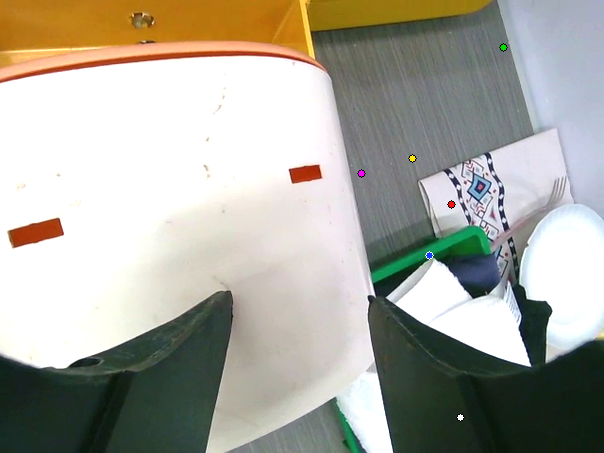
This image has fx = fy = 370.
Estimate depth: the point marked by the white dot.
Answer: 2.8 inches
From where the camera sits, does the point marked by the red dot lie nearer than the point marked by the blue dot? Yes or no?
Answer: no
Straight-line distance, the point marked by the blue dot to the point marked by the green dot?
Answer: 12.2 inches
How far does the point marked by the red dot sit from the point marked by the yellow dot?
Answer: 2.8 inches
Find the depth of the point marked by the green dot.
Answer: 18.8 inches
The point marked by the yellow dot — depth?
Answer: 17.2 inches
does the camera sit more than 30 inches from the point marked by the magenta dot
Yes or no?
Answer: no
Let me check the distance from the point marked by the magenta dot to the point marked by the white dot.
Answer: 14.2 inches
